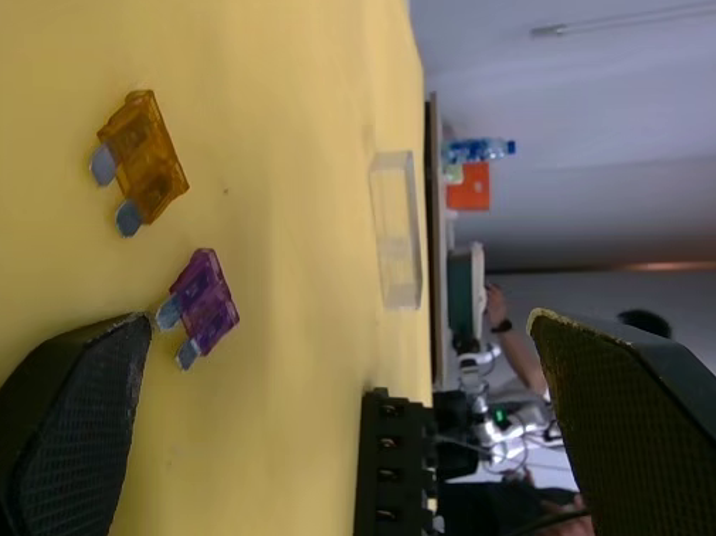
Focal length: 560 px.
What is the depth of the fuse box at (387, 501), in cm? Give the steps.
True size ≈ 3.2 cm
Edge pixels: (356, 499), (428, 504)
Size in the image = sqrt((428 - 356)^2 + (504 - 499)^2) = 72 px
Distance = focal length * true size / size in the image = 560 * 3.2 / 72 = 24.9 cm
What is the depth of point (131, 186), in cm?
9.7
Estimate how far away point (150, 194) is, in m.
0.100
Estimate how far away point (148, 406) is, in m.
0.100
